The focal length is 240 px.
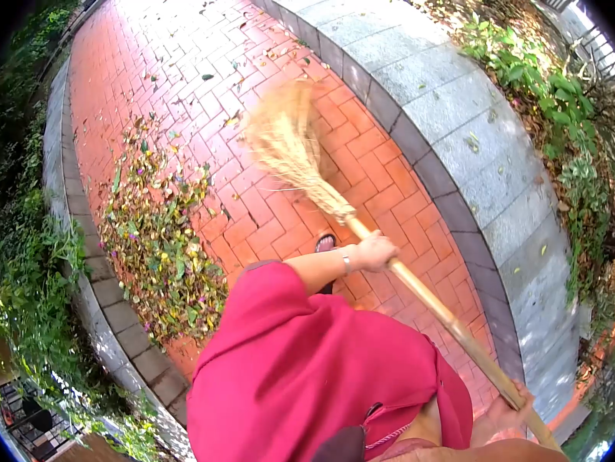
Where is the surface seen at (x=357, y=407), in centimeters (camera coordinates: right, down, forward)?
(3.9, 13.7, 14.5)

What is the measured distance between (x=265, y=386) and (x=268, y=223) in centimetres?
106.4

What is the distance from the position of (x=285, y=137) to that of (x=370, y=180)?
0.479m

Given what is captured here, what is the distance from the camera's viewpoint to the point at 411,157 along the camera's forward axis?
1054mm

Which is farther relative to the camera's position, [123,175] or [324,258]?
[123,175]

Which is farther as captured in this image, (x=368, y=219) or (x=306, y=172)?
(x=368, y=219)

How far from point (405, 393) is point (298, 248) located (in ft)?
3.318

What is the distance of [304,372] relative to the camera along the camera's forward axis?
15.3cm

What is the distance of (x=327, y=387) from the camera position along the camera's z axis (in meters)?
0.150

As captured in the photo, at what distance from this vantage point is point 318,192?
0.660 metres

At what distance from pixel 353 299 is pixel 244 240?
0.640 m

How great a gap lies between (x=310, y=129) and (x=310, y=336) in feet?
3.003

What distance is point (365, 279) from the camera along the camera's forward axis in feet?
3.796

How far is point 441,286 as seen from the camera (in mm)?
1138

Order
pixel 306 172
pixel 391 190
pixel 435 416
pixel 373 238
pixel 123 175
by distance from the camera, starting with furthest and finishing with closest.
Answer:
pixel 123 175
pixel 391 190
pixel 306 172
pixel 373 238
pixel 435 416

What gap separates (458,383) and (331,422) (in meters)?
0.199

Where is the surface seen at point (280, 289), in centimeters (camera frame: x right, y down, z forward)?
(-3.0, 6.5, 25.7)

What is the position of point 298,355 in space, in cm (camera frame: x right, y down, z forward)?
(-0.7, 9.7, 16.7)

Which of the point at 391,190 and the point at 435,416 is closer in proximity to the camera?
the point at 435,416

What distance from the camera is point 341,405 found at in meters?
0.143

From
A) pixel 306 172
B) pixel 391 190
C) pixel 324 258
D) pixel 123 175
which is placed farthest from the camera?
pixel 123 175

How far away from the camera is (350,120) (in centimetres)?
111.6

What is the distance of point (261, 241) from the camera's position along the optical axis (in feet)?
3.848
